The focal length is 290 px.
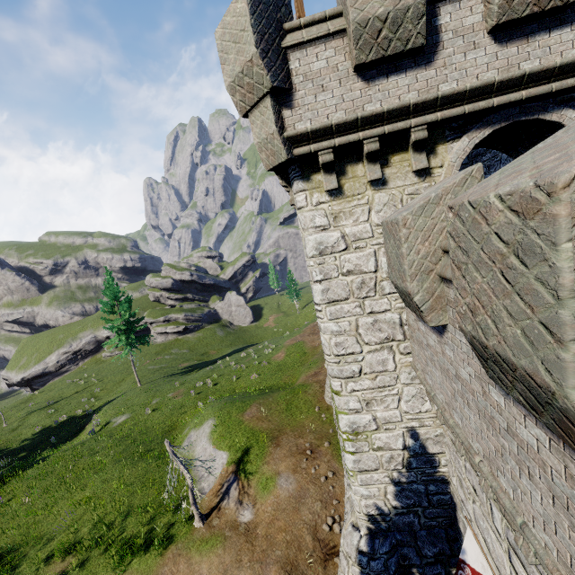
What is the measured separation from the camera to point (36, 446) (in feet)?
98.5

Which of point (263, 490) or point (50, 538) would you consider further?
point (50, 538)

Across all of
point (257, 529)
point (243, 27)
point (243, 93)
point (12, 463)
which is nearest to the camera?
point (243, 27)

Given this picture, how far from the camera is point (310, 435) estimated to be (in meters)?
16.3

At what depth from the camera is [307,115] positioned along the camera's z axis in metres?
6.20

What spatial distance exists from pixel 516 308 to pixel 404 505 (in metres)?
8.86

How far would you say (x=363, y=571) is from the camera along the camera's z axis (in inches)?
313

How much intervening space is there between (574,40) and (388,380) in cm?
789

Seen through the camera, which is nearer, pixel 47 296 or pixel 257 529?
pixel 257 529

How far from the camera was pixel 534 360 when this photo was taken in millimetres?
1784

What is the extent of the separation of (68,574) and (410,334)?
19.0 m

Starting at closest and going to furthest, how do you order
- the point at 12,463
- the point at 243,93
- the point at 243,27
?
the point at 243,27, the point at 243,93, the point at 12,463

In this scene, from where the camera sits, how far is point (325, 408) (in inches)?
724

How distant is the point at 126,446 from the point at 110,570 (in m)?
10.1

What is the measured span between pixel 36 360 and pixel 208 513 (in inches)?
2378

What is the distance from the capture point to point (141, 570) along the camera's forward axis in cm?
1245

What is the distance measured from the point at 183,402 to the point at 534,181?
100 feet

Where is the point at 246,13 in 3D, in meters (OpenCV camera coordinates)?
(-0.78, -5.26, 5.51)

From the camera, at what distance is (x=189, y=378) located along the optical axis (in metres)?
34.4

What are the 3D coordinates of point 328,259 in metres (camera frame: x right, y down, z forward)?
(1.02, -0.70, 7.16)

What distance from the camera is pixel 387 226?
16.8 ft

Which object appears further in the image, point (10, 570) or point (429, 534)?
point (10, 570)

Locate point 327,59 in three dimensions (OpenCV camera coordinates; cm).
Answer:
(83, -473, 597)
